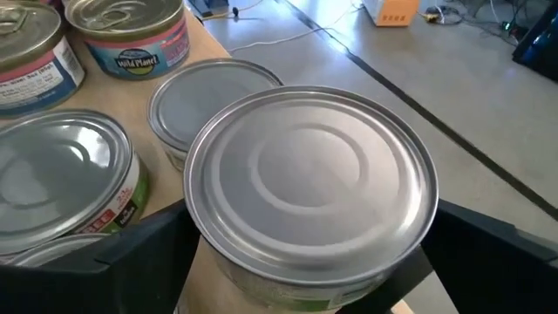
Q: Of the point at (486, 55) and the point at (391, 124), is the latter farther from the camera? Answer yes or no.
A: No.
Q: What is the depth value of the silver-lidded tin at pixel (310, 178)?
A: 3.8 inches.
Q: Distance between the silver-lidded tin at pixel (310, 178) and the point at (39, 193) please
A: 5.5 inches.
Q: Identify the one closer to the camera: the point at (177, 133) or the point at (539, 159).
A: The point at (177, 133).
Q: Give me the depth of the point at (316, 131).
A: 4.2 inches.
